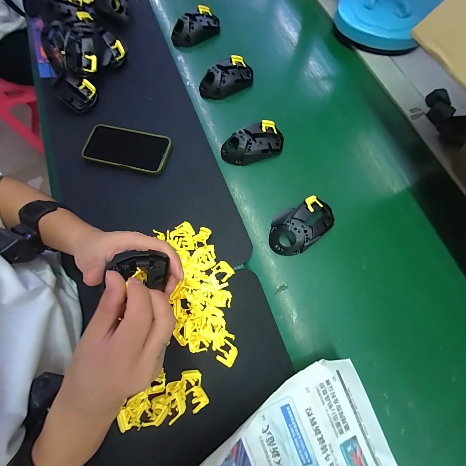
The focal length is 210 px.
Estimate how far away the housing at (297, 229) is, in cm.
33.9
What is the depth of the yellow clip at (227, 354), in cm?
29.5
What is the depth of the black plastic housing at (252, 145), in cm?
38.5
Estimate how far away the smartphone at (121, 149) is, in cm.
39.1
